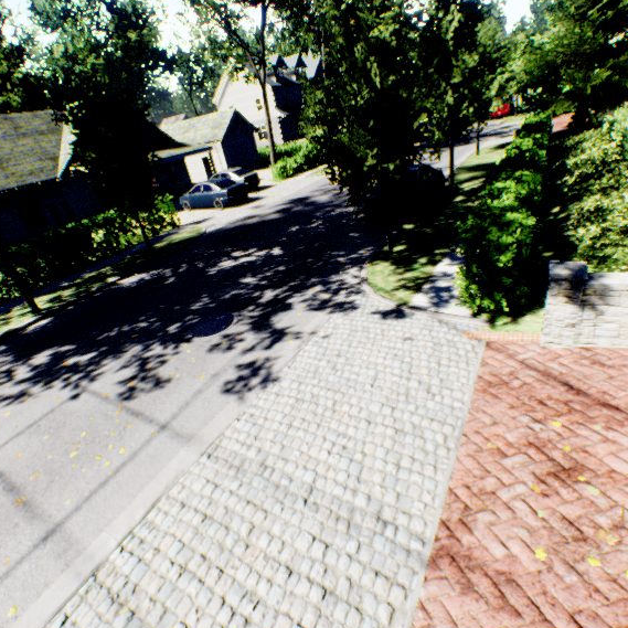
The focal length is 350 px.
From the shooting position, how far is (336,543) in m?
3.89

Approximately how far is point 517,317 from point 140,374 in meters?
7.57

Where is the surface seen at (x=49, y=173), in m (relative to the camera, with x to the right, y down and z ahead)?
(-16.82, -8.91, 21.97)

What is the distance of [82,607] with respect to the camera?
378 centimetres

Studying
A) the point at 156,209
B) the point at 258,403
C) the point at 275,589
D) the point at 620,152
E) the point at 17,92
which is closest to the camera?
the point at 275,589

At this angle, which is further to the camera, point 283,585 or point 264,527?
point 264,527

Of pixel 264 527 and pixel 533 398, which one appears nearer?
pixel 264 527

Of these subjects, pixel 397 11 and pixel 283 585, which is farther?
pixel 397 11

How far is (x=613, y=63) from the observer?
682 inches

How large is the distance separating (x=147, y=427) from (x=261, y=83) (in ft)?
86.9

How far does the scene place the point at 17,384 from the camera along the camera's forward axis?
7.96 m

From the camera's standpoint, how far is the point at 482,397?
5.25m

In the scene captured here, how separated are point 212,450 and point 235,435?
1.28 feet

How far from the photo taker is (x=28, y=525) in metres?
4.76

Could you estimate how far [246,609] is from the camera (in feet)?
11.5

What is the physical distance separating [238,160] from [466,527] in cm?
3753

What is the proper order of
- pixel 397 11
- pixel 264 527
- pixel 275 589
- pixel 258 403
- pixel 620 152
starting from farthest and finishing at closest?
pixel 620 152 → pixel 397 11 → pixel 258 403 → pixel 264 527 → pixel 275 589

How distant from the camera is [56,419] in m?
6.61

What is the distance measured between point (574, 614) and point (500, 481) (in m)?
1.25

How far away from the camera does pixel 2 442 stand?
6.34m

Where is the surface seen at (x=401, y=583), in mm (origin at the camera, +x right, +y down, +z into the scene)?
(841, 2606, 3508)

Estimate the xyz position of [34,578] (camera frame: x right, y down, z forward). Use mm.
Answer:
(-3238, 3062, 4138)

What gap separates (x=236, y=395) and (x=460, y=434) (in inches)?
143
